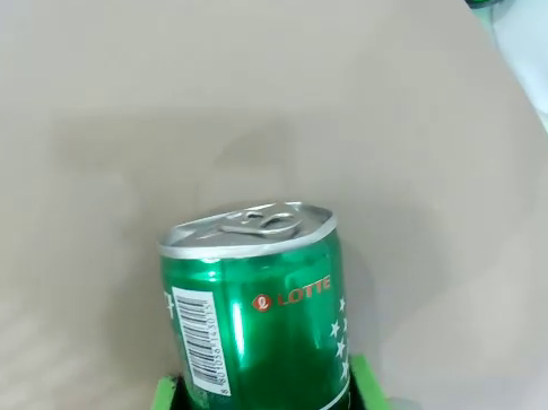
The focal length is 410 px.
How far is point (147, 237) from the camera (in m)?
0.139
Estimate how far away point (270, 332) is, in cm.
9.9
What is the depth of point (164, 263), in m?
0.105
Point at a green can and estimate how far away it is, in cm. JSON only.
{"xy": [254, 280], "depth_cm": 9.7}
